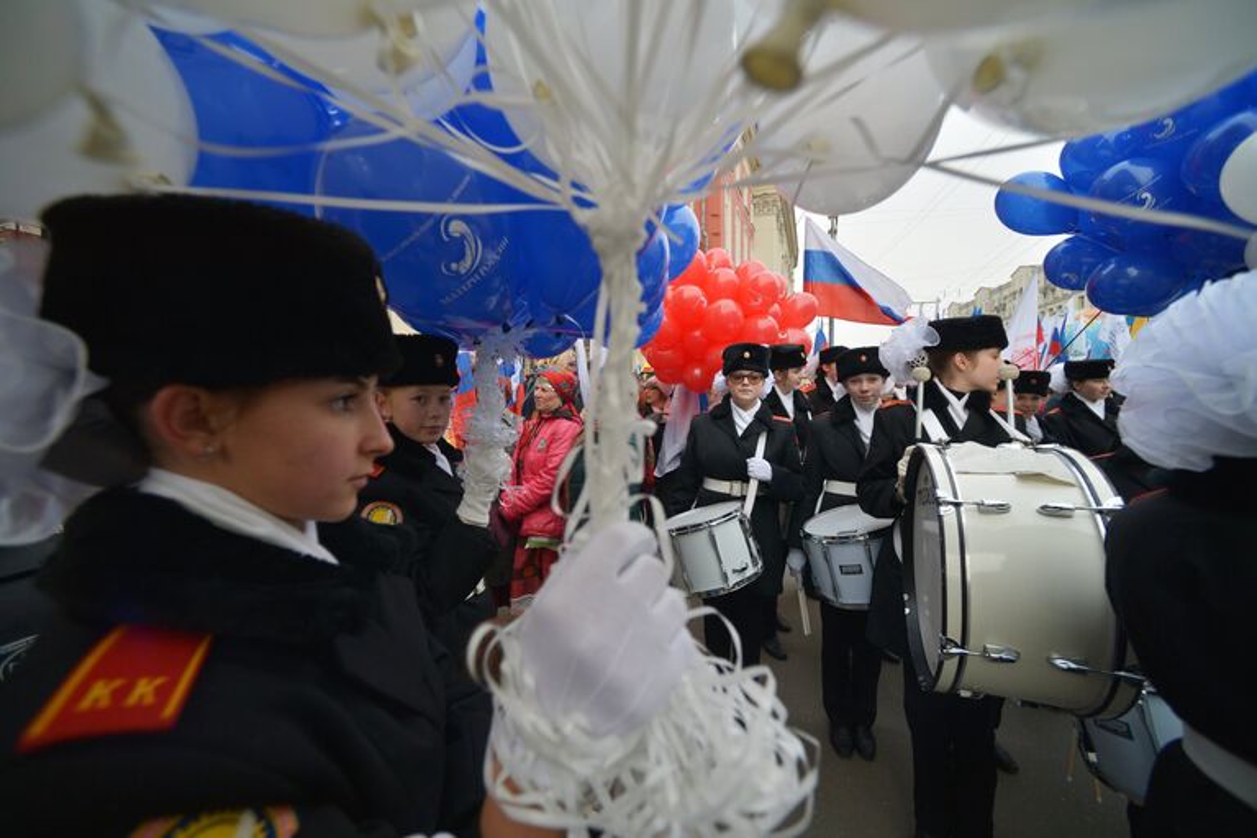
The length of the drum hoop at (x=1120, y=628) is what?
=> Approximately 19.9 in.
Could you tell me how far apart the white balloon at (x=853, y=125) and the drum hoop at (x=1120, y=628) really are?
=> Approximately 44.0 in.
checking depth order, the drum hoop at (x=1120, y=628) or the white balloon at (x=853, y=125) nearer the camera?
=> The white balloon.
